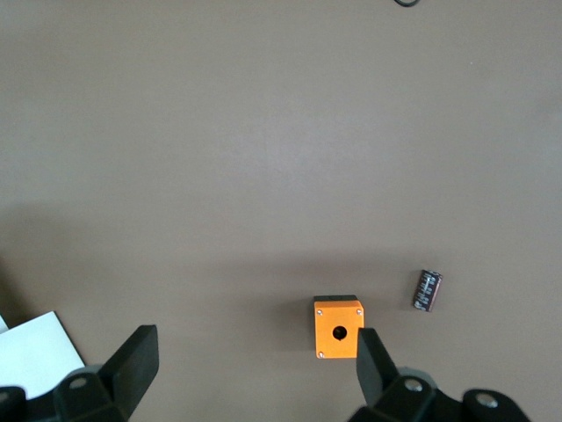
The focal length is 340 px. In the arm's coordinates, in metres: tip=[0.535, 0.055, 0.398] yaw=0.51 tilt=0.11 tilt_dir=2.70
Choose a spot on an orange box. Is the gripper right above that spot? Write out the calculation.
Orange box: pixel (338, 327)
Going straight down, the gripper lands at: (290, 242)
Error right in the image ≈ 0.073 m
Error up in the image ≈ -0.127 m
Image right, in the arm's axes = (cos(yaw), sin(yaw)) = (cos(0.51), sin(0.51)) = (0.873, 0.488)
Image up, in the arm's axes = (-sin(yaw), cos(yaw)) = (-0.488, 0.873)
Move = error right × image right + error up × image up = 0.073 × (0.873, 0.488) + (-0.127) × (-0.488, 0.873) = (0.126, -0.075) m
Target = tip + move = (0.535, 0.055) + (0.126, -0.075) = (0.661, -0.020) m
Distance to move = √(0.126² + (-0.075)²) = 0.147 m
Lined up (within 0.02 m)? 0.147 ≥ 0.02, so no
